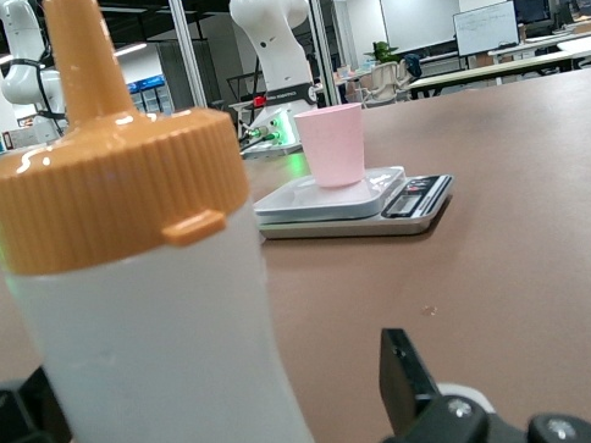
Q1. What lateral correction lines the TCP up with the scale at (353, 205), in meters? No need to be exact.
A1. 0.09 m to the right, approximately.

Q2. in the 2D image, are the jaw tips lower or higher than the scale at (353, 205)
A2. The jaw tips are lower in the 2D image.

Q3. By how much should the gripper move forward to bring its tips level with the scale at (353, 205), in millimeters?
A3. 288 mm forward.

